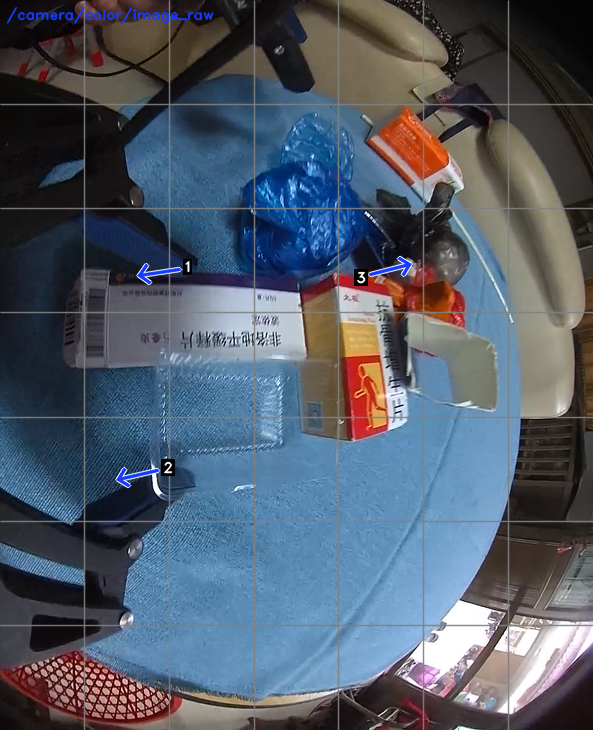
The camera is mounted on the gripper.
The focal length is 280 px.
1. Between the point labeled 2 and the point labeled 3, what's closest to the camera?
the point labeled 2
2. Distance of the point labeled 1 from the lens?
10.8 centimetres
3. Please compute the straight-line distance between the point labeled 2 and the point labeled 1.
9.4 centimetres
